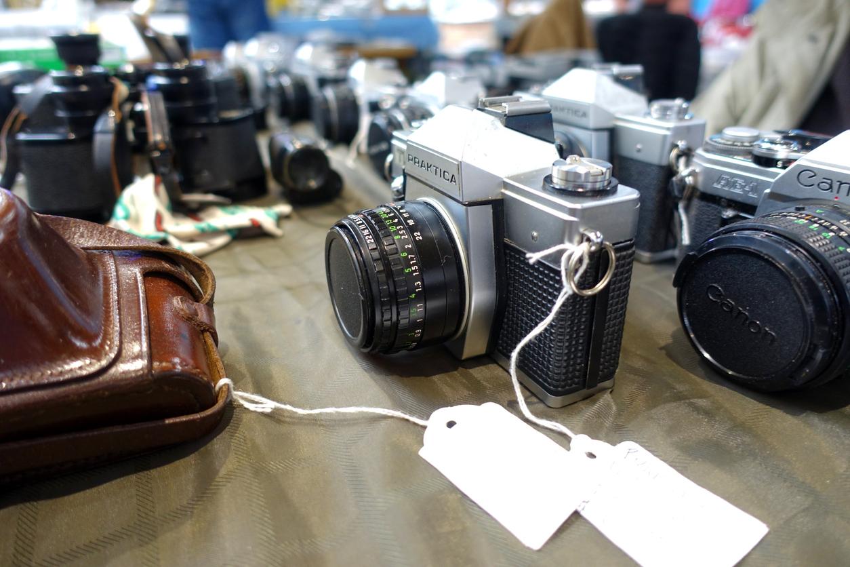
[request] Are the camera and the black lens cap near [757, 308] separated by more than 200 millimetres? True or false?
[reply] true
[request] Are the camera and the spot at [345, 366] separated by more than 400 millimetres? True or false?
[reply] false
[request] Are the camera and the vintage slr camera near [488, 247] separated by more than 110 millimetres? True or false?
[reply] true
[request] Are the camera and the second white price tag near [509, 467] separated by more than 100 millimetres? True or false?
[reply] true
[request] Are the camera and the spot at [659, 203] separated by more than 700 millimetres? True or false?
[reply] false
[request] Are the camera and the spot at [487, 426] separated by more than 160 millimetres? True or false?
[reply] true
